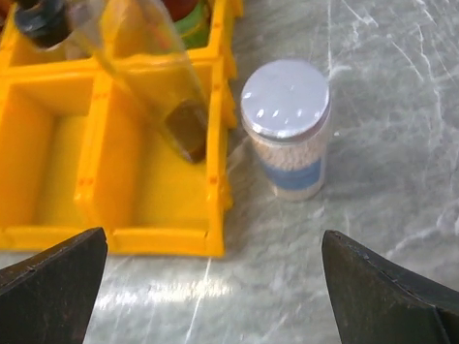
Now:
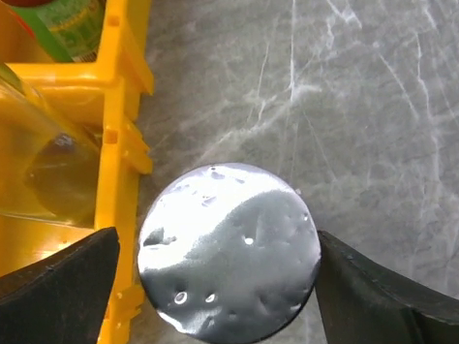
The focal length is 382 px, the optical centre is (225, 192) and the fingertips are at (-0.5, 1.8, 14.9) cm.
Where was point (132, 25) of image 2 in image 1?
[224, 33]
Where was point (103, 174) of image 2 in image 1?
[211, 108]
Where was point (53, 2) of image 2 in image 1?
[183, 19]
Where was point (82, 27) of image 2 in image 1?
[196, 35]
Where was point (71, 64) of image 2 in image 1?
[193, 50]
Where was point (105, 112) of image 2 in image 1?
[212, 75]
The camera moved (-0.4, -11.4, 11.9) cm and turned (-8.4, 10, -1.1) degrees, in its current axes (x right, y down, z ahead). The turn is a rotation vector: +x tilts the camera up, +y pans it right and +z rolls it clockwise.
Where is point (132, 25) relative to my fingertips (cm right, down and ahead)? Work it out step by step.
Same point in image 1: (224, 33)
Lens distortion: small
Corrected for the turn = (224, 33) rotated by (8.4, -10, 1.1) degrees = (158, -42)
Parallax in y = -42 − 25 = -67 px
Pixels from centre = -42 − 192 = -234 px
Depth = (focal length × move down − pixels from centre × move ahead) / parallax = (382 × (-11.4) − (-234) × 11.9) / (-67) = (-4354.8 − (-2784.6)) / (-67) = -1570.2 / (-67) = 23.4 cm
Right of the camera = (x − centre x) × depth / focal length = (132 − 225) × 23.4 / 382 = -5.7 cm
Down from the camera = (y − centre y) × depth / focal length = (25 − 192) × 23.4 / 382 = -10.2 cm
Offset = (right, down, depth) − fingertips = (-5.7, -10.2, 23.4) − (-0.5, 1.8, 14.9) = (-5.2, -12.0, 8.5) cm
Between the fingers? no
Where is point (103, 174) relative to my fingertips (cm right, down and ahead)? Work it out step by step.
Same point in image 1: (211, 108)
Lens distortion: small
Corrected for the turn = (211, 108) rotated by (8.4, -10, 1.1) degrees = (143, 43)
Parallax in y = 43 − 174 = -131 px
Pixels from centre = 43 − 192 = -149 px
Depth = (focal length × move down − pixels from centre × move ahead) / parallax = (382 × (-11.4) − (-149) × 11.9) / (-131) = (-4354.8 − (-1773.1)) / (-131) = -2581.7 / (-131) = 19.7 cm
Right of the camera = (x − centre x) × depth / focal length = (103 − 225) × 19.7 / 382 = -6.3 cm
Down from the camera = (y − centre y) × depth / focal length = (174 − 192) × 19.7 / 382 = -0.9 cm
Offset = (right, down, depth) − fingertips = (-6.3, -0.9, 19.7) − (-0.5, 1.8, 14.9) = (-5.8, -2.7, 4.8) cm
Between the fingers? no
